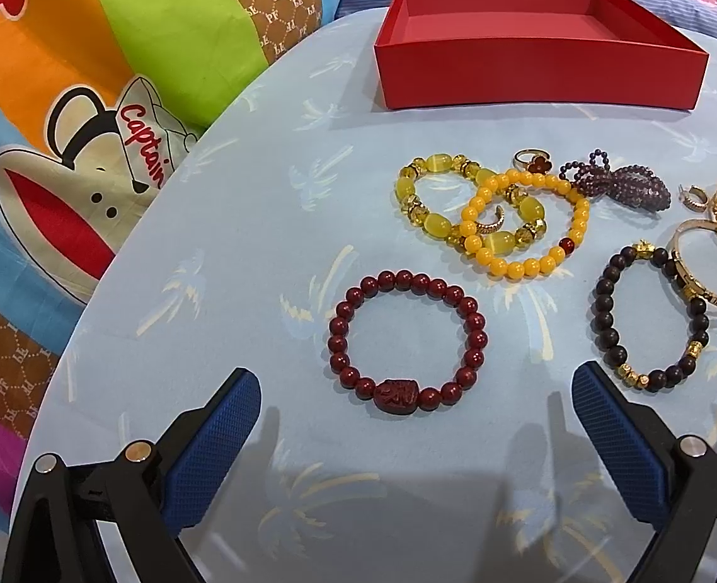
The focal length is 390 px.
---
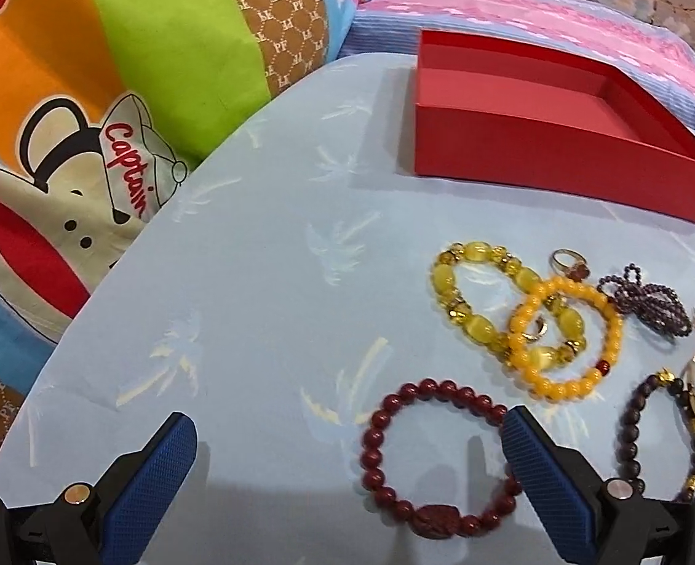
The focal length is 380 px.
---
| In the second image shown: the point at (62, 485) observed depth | 11.5 cm |
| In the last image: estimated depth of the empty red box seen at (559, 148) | 19.2 cm |
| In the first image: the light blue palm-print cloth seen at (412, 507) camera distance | 11.6 cm |
